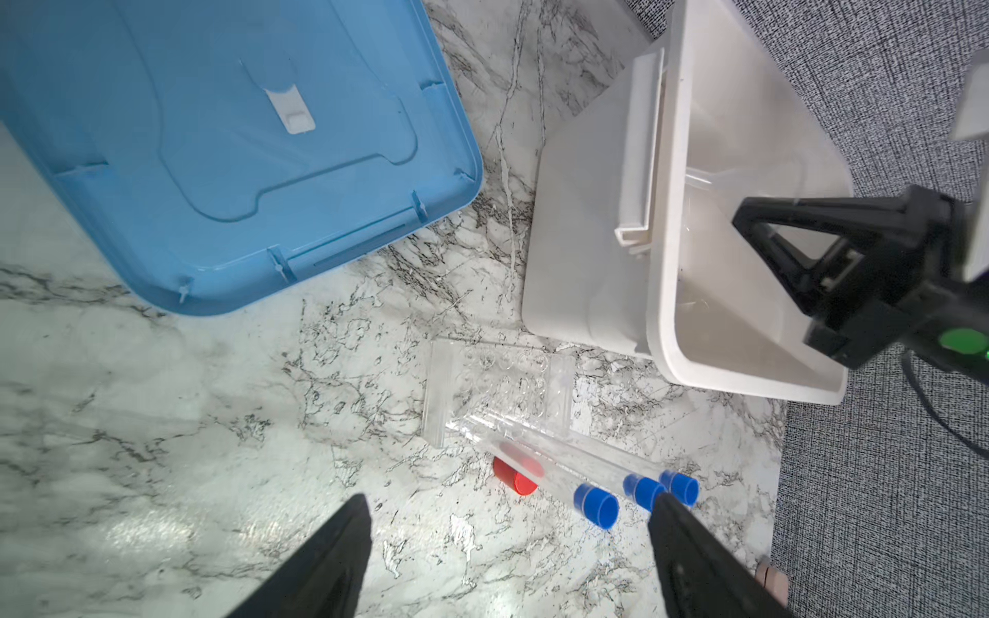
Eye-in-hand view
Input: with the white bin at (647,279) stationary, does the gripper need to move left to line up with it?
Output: Nope.
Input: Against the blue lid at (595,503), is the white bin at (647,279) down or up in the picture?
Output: Up.
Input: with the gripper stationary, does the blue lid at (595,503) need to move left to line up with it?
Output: Yep.
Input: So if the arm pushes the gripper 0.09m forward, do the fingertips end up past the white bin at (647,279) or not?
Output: Nope.
